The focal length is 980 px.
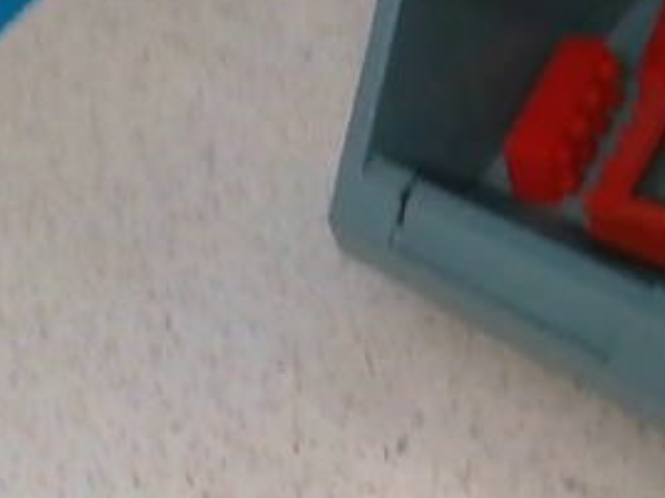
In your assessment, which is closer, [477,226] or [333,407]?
[477,226]

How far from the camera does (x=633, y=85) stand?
42.4cm

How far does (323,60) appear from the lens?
0.504 meters

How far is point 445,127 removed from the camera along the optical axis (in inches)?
15.16

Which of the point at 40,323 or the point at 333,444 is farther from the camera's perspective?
the point at 40,323

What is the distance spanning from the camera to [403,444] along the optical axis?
0.360 meters

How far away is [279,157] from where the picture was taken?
1.545 feet

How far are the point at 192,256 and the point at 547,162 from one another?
0.165m

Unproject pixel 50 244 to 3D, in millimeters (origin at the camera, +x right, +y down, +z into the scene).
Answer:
(-141, -2, 479)

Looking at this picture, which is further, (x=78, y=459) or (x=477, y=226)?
(x=78, y=459)

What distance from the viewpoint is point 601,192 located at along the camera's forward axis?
0.360m

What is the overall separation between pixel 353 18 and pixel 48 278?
20.8cm

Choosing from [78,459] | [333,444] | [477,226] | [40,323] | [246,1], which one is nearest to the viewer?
[477,226]

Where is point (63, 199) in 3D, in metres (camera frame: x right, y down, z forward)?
(-0.140, -0.026, 0.498)

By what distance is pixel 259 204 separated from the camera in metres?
0.455

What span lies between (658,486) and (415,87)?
162 mm

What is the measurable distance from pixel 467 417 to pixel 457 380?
0.016 m

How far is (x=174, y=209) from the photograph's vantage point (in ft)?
1.537

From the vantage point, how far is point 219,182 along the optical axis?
47.2cm

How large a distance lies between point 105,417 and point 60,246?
11.0cm

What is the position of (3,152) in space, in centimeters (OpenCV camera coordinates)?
(-18.5, -5.4, 53.6)

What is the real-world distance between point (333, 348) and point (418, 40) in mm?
125

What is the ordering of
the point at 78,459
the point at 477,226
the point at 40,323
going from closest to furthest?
the point at 477,226
the point at 78,459
the point at 40,323
